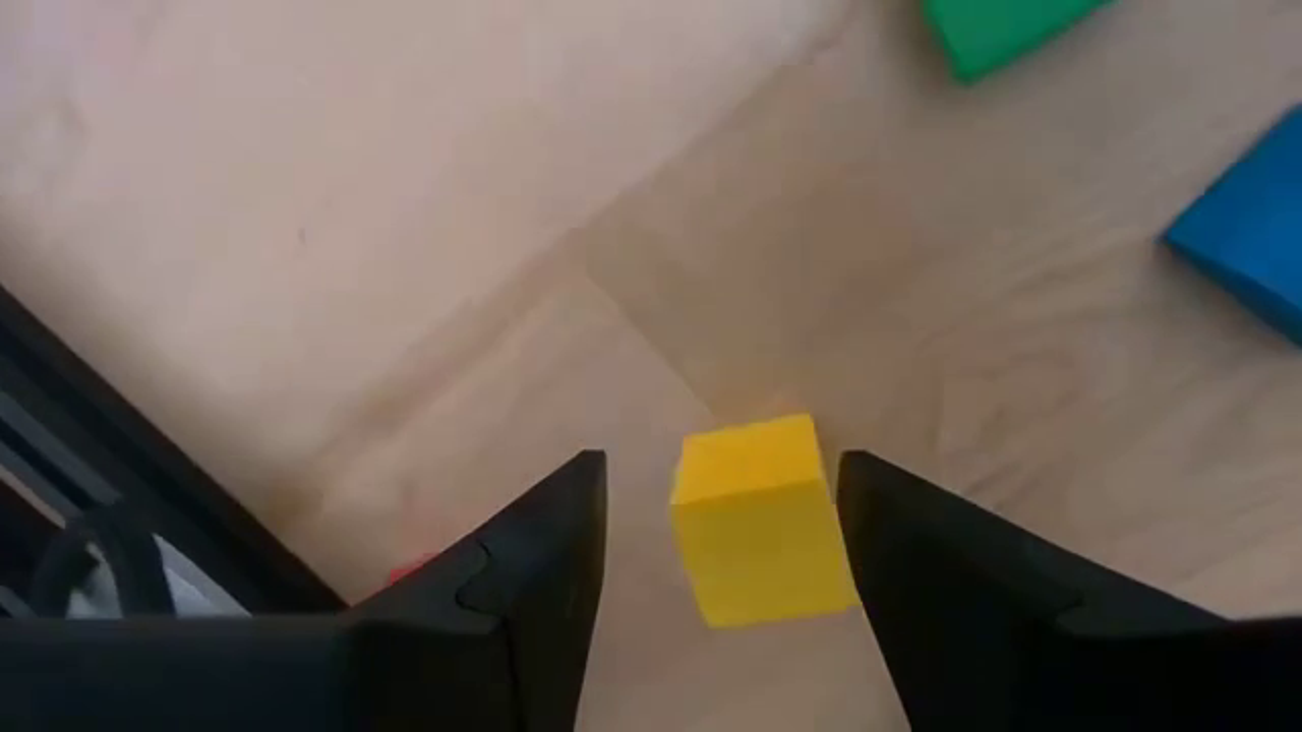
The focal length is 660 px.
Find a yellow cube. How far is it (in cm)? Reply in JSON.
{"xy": [757, 529], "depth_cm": 11.9}
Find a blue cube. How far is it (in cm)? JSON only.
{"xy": [1235, 234], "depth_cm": 11.2}
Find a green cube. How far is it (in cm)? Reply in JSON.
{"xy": [991, 31], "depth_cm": 9.8}
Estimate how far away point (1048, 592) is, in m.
0.061
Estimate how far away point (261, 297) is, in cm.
15.4
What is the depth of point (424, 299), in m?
0.148
